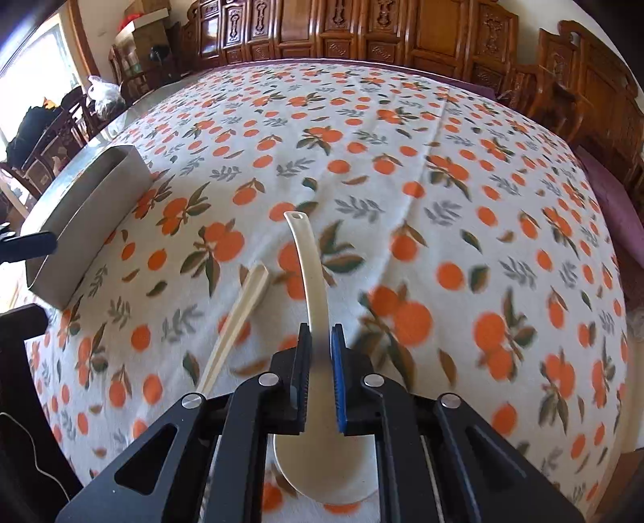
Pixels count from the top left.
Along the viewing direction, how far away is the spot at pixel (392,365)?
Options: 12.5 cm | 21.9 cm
12.5 cm
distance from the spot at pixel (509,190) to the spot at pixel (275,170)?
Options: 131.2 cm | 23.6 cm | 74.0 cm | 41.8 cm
23.6 cm
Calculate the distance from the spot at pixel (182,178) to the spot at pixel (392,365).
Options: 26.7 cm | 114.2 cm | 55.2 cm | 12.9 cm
26.7 cm
